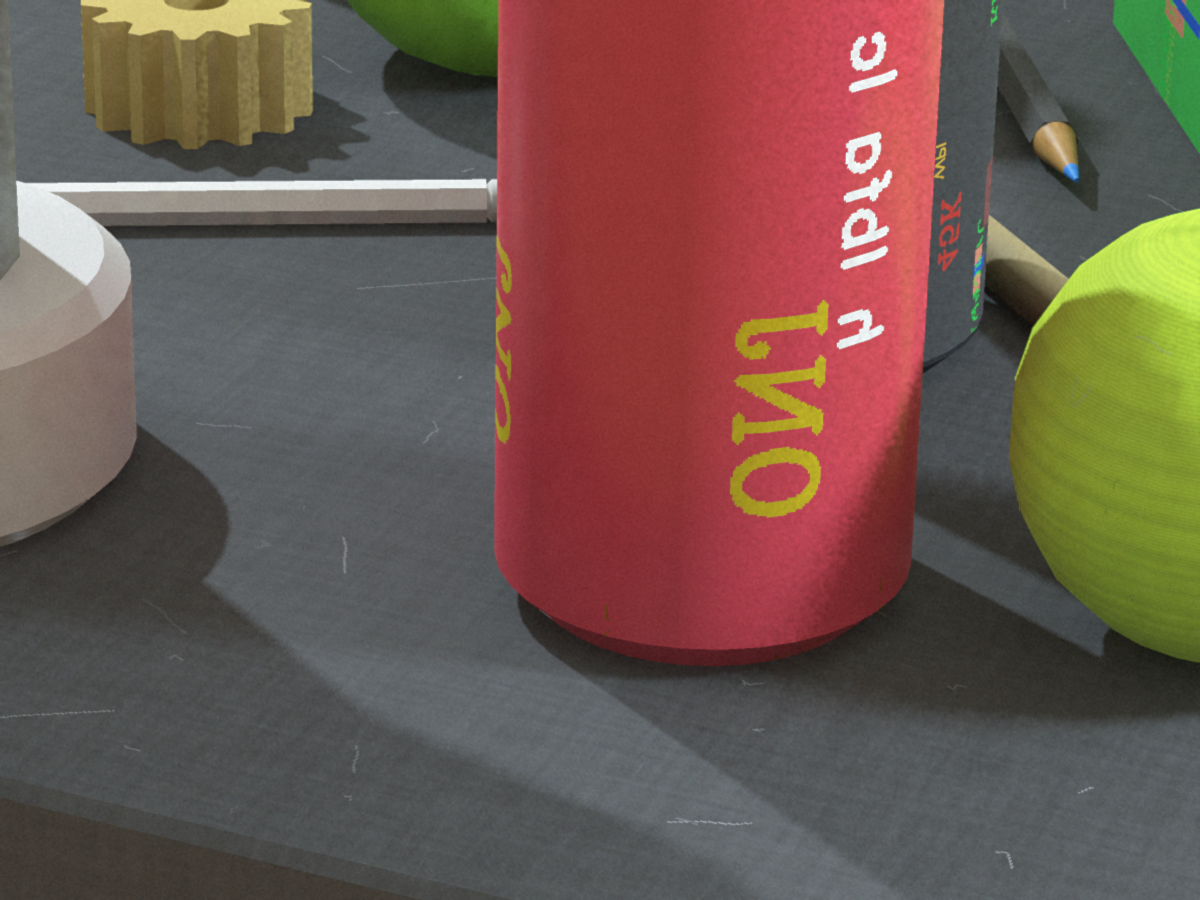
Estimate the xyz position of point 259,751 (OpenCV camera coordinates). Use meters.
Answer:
(-0.047, 0.042, 0.567)

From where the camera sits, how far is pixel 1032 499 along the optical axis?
581 millimetres

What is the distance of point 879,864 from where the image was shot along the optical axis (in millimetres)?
543

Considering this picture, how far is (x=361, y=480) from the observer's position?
64.2cm

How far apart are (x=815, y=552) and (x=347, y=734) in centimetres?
7.1

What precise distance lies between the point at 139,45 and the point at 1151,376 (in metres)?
0.26

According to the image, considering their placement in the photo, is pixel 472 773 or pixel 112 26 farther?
pixel 112 26

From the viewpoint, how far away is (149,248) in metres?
0.72

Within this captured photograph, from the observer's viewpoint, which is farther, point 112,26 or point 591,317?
point 112,26

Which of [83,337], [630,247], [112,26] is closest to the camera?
[630,247]

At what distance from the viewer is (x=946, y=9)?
2.123 feet

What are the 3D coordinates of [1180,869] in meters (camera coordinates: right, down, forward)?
(0.077, 0.055, 0.543)

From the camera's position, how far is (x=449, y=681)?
58.5 centimetres

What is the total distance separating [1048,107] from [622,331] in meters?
0.22

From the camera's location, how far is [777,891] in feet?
1.76

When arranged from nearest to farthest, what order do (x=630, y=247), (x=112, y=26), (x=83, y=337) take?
(x=630, y=247), (x=83, y=337), (x=112, y=26)

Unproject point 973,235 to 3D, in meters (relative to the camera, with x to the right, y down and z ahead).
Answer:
(0.061, -0.035, 0.674)

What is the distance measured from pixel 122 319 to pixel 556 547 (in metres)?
0.09

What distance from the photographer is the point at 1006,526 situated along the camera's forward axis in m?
0.63

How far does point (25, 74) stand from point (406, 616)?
233 mm

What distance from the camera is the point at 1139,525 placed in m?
0.56

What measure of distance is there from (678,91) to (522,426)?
2.45 inches

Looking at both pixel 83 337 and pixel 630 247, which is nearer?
pixel 630 247
